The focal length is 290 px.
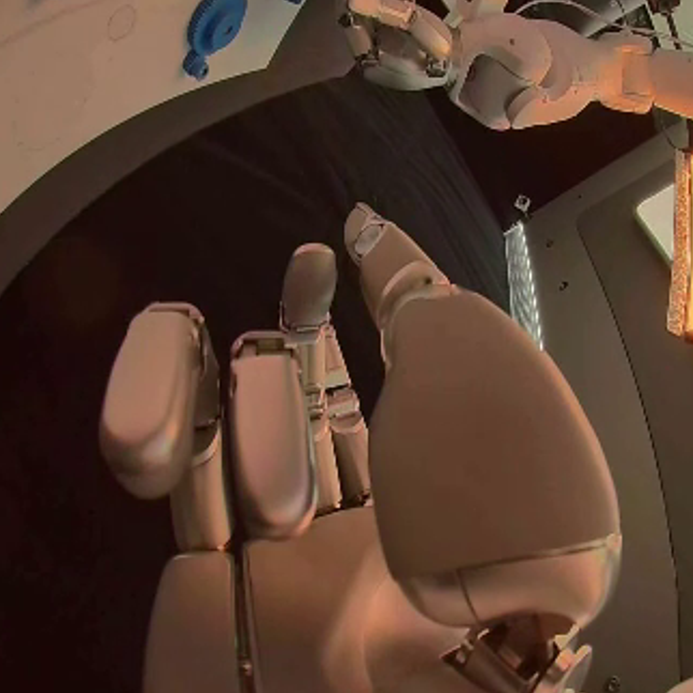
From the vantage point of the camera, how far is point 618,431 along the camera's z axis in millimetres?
1037

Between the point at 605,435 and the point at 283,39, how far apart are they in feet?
5.832

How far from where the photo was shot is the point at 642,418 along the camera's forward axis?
948 mm

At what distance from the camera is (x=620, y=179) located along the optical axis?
1709mm

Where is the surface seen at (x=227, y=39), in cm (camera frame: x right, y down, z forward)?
(-12.1, -22.5, 20.4)

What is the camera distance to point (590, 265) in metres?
1.669

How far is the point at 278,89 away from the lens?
0.463m

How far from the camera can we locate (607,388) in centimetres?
118.6

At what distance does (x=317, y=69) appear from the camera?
521 mm

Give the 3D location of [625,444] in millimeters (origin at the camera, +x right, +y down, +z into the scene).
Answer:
(1357, 412, 978)

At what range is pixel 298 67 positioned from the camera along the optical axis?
444 millimetres

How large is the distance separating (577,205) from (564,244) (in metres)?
0.485

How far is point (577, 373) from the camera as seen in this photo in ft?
4.589

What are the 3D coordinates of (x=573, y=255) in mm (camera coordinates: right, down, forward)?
(1843, -605, 1862)

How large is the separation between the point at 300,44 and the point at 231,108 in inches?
5.57
